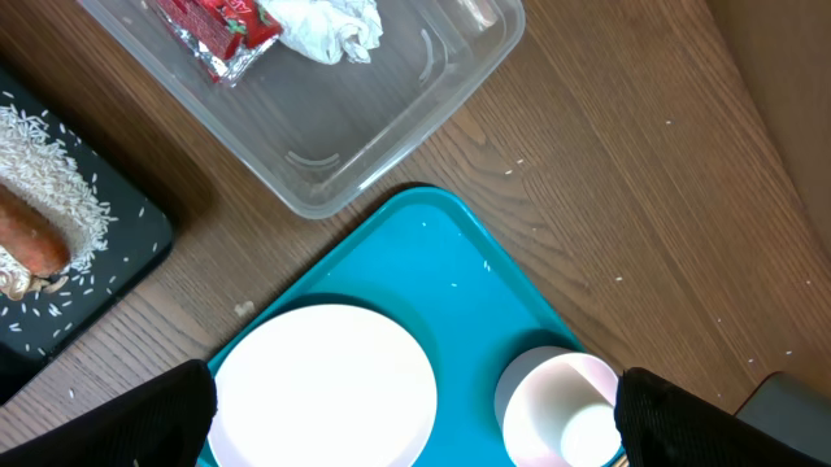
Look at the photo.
Forward distance along the gripper's axis, fingertips to the black tray at (139, 234)? Don't use digits.
two hundred seven millimetres
What side-to-side motion aligns the claw with the black tray at (139, 234)? Don't use digits.
left: two hundred five millimetres
Which direction and how far sideways to align the fingertips with the teal tray at (420, 266)? Don't use digits.
right: three millimetres
